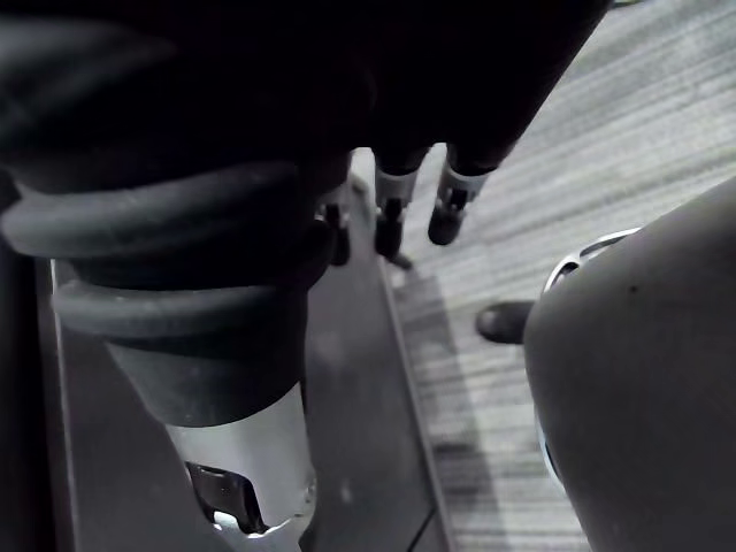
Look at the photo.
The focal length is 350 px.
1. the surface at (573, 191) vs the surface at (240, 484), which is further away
the surface at (573, 191)
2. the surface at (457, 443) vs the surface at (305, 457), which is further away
the surface at (457, 443)
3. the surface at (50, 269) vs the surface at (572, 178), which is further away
the surface at (572, 178)
